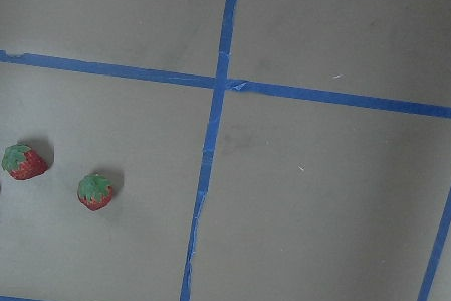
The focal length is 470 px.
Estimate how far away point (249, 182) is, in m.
0.43
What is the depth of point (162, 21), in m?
0.40
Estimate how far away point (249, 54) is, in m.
0.41
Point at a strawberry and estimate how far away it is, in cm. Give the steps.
Position in the image: (23, 164)
Opposite edges: (7, 148), (34, 175)
Apparent span = √((34 - 7)² + (175 - 148)²) = 38 px
Real span ≈ 3.2 cm
Distance = focal length × real span / apparent span = 470 × 3.2 / 38 = 39.6 cm
